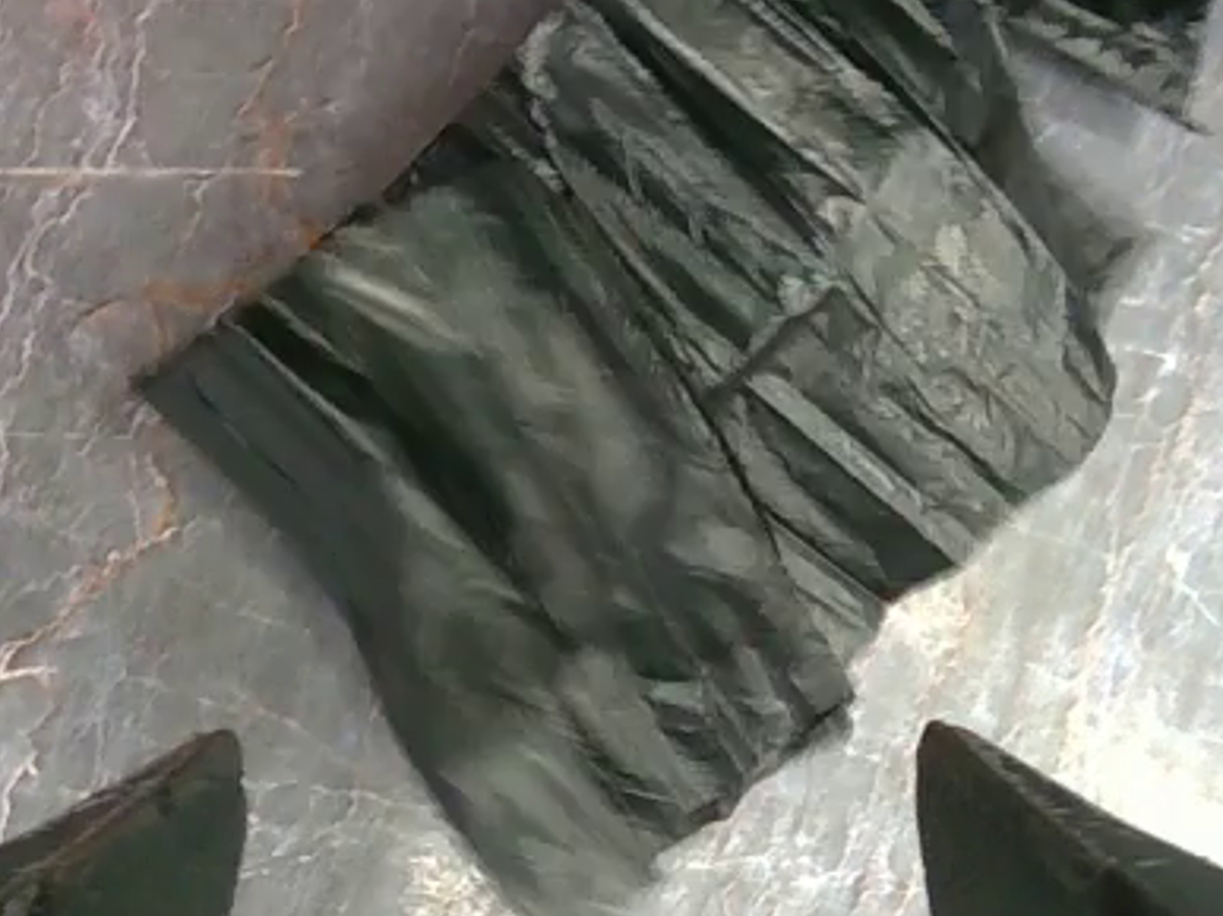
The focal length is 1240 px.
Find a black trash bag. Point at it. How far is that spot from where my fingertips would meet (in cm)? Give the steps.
Where the fingertips would meet: pixel (577, 770), depth: about 14.9 cm
Black trash bag: pixel (696, 352), depth: about 19.7 cm
Forward = object depth - fingertip depth = 19.7 - 14.9 = 4.8 cm
Right of the fingertips: about 1.8 cm
Down from the fingertips: about -6.0 cm
Straight-line distance = sqrt(forward^2 + right^2 + down^2) = sqrt(4.8^2 + 1.8^2 + (-6.0)^2) = 7.9 cm
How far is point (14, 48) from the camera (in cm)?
18.6
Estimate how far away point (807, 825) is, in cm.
24.0
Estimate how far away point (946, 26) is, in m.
0.200
